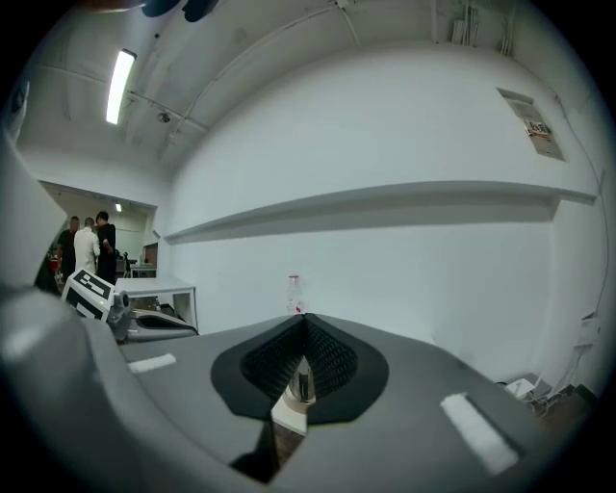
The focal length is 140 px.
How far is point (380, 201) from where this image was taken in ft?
2.300

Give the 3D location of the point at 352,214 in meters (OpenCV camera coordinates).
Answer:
(0.240, -0.172, 0.767)

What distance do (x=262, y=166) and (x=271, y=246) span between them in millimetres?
562

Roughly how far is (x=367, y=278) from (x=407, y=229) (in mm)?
321

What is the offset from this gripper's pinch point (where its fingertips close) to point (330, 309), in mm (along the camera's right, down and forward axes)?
(131, 312, 677)

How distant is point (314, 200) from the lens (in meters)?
0.772

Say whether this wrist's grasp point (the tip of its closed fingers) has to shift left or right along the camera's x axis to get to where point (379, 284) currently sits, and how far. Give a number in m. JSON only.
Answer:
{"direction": "right", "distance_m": 0.366}

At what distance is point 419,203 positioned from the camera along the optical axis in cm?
61.1

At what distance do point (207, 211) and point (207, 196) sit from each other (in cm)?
17.0

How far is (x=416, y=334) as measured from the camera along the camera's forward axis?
0.568 m

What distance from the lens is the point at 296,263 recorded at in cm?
90.2

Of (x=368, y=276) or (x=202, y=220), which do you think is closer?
(x=368, y=276)

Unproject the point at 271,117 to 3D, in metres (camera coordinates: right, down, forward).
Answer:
(-0.294, -1.020, 0.923)

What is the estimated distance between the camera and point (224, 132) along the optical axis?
1.284m

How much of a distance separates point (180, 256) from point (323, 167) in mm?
2513

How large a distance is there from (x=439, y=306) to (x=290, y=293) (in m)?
0.842

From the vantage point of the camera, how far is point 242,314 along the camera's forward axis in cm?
111.3

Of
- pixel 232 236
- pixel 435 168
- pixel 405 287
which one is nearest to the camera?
pixel 435 168

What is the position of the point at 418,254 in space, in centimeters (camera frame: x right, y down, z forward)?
(52.9, 4.4, 60.6)

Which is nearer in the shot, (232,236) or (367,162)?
(367,162)

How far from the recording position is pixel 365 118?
0.599 m

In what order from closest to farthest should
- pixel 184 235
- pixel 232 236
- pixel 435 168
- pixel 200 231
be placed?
pixel 435 168 → pixel 232 236 → pixel 200 231 → pixel 184 235

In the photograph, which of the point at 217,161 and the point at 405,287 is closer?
the point at 405,287

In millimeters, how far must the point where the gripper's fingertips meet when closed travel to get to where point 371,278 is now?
689

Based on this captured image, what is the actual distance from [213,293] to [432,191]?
1.946 meters

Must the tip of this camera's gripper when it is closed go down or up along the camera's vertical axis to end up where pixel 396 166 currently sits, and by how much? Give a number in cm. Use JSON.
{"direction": "up", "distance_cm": 40.0}

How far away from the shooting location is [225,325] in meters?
1.226
